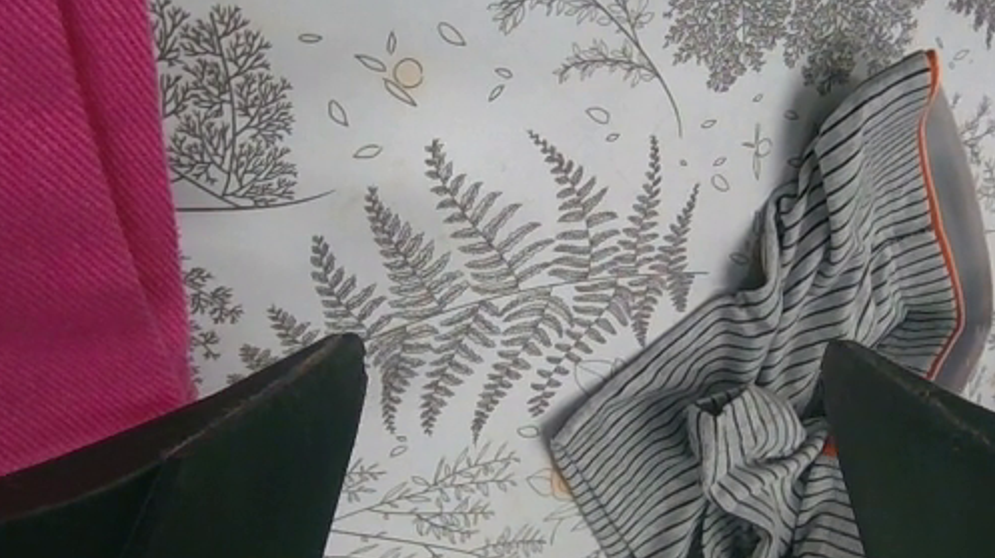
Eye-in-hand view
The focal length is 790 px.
aim check on the fabric seen at column 79, row 307, tolerance 40 mm
No

Based on this wrist cam shot, is the striped cloth seen at column 737, row 383 left of where the TCP is now?
No

In this picture, how far from the camera is the striped cloth seen at column 737, row 383, in mm? Number only.
304

